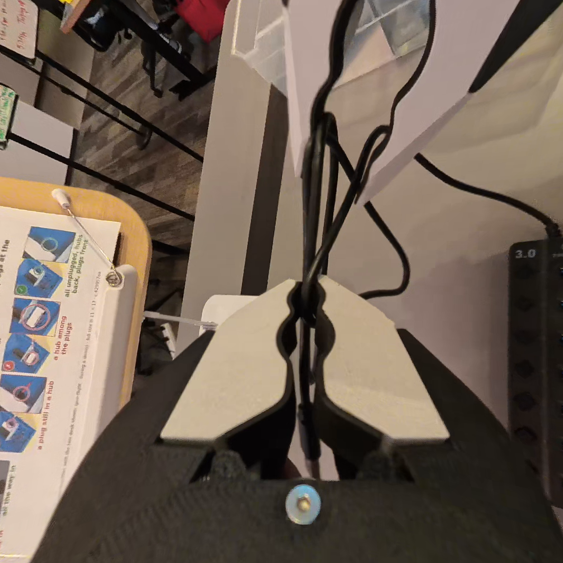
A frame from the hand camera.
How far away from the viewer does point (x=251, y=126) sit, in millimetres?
463
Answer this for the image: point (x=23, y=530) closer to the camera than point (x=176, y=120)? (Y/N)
Y
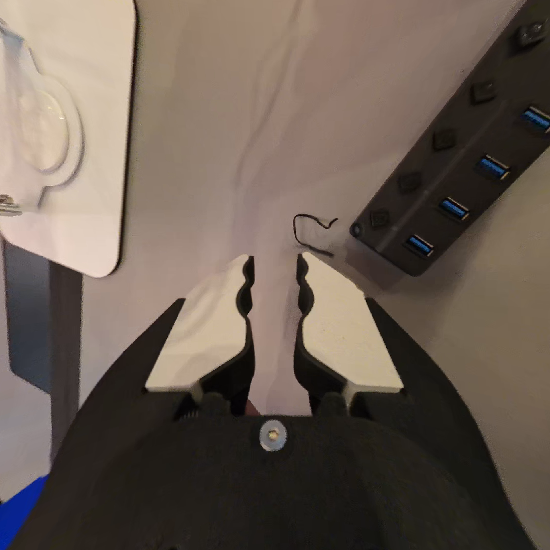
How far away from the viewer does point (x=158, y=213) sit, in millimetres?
189
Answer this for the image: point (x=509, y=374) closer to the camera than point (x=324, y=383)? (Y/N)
N
